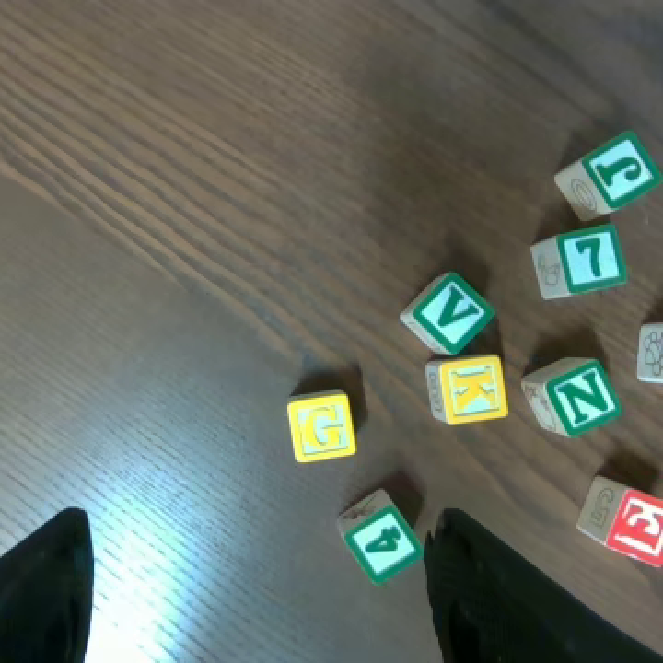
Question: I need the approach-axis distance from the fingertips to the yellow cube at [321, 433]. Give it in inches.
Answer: 6.7 in

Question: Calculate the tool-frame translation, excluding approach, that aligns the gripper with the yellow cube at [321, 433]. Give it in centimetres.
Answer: right by 3.3 cm, down by 10.1 cm

